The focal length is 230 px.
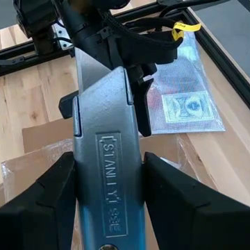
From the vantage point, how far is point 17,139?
0.47 m

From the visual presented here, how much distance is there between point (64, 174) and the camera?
0.08 m

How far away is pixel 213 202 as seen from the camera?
6.5cm

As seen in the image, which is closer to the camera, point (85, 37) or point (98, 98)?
point (98, 98)

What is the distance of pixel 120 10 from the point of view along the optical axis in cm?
65.1

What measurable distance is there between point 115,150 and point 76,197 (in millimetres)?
25

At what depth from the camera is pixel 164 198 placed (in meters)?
0.08

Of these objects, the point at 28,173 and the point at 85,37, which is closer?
the point at 85,37

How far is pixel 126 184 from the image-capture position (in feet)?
0.30

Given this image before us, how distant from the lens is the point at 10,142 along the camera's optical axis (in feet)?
1.52

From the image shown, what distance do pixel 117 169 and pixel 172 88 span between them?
0.44 metres

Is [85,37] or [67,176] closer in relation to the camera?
[67,176]

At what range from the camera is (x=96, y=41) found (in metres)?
0.25

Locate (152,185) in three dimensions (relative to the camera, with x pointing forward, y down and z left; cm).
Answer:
(9.0, 2.3, -1.0)

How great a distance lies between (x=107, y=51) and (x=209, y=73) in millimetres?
364

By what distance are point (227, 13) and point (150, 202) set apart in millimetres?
2063

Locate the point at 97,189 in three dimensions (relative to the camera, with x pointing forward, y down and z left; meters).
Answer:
(0.088, 0.026, 0.011)
